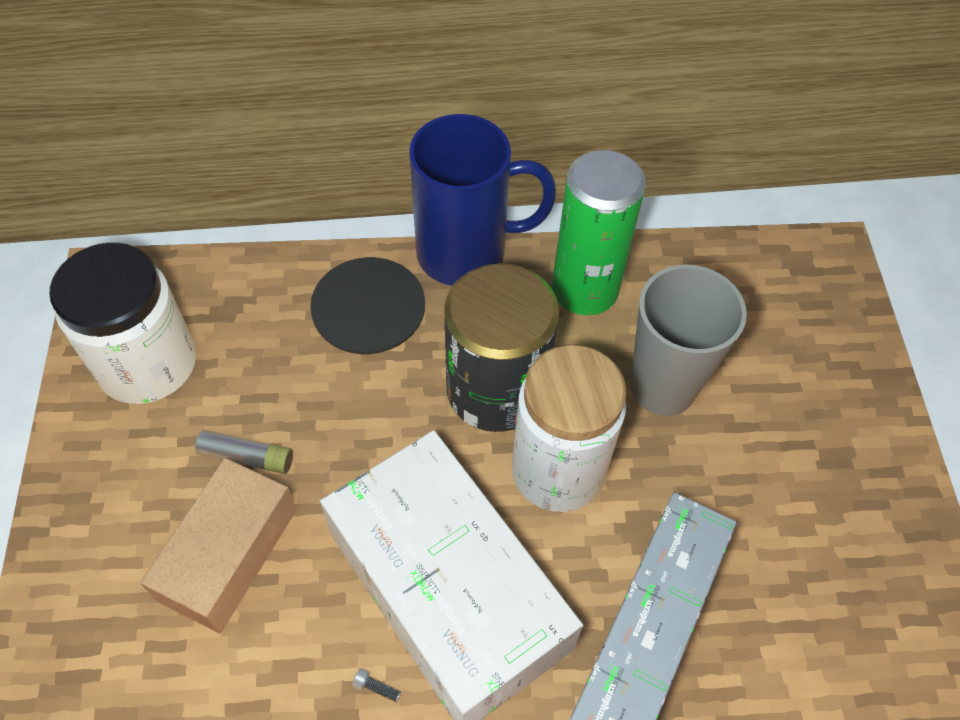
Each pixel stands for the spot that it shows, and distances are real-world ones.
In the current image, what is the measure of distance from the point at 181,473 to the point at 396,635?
0.628ft

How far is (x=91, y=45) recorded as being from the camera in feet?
5.872

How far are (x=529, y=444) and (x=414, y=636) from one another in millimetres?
133

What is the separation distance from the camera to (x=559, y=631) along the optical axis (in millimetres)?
547

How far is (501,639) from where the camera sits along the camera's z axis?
544 mm

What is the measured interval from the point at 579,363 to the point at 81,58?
155.3cm

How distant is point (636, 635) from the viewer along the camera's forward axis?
1.873ft

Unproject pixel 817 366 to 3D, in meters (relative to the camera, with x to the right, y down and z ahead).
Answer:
(0.255, 0.005, 0.716)

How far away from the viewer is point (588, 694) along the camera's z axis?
0.553 meters

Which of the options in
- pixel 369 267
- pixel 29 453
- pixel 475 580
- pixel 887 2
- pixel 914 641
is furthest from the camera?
pixel 887 2

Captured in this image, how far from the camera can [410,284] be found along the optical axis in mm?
744

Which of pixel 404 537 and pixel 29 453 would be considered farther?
pixel 29 453

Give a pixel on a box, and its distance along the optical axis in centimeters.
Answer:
(220, 545), 59.3 centimeters

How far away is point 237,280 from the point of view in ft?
2.453

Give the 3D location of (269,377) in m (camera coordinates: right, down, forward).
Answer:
(-0.156, 0.013, 0.703)

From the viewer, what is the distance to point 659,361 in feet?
2.044

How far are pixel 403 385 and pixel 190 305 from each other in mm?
182

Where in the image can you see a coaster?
(367, 305)

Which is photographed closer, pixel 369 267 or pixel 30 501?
pixel 30 501
